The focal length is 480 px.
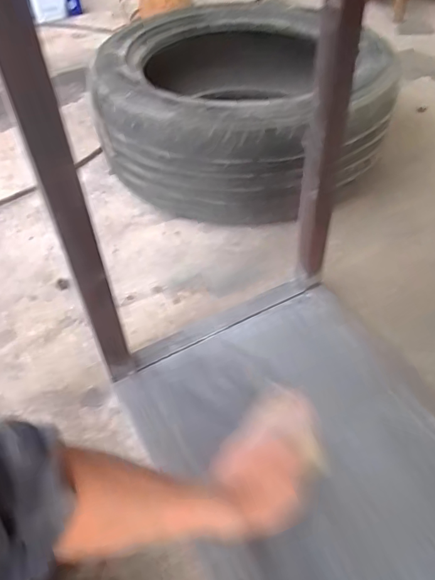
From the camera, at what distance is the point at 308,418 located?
565 millimetres

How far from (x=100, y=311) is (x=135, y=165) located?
404 mm

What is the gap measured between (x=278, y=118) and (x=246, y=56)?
17.47 inches

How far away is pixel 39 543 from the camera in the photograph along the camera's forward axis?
31.2cm

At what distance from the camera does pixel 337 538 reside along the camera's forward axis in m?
0.523

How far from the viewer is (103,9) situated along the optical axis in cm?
183.4

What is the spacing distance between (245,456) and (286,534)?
0.098 m

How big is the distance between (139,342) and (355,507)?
370 millimetres

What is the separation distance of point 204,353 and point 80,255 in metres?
0.233

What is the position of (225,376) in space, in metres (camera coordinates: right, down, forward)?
(0.010, 0.113, 0.628)

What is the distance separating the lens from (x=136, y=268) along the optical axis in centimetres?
83.3

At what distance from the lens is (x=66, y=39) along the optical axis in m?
1.632

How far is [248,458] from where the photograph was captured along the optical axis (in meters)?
0.528

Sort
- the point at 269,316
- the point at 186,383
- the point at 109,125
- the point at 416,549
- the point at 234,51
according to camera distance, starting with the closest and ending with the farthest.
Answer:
the point at 416,549, the point at 186,383, the point at 269,316, the point at 109,125, the point at 234,51

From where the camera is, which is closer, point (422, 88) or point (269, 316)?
point (269, 316)

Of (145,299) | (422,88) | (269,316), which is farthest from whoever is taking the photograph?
(422,88)

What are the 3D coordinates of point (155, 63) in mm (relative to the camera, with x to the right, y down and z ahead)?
(-134, -497, 1067)

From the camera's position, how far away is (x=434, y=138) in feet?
3.601

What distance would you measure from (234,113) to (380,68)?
0.312 metres

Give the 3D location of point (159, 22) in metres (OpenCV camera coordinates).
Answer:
(-0.123, -0.575, 1.049)

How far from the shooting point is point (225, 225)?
87.6 centimetres

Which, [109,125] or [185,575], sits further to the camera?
[109,125]
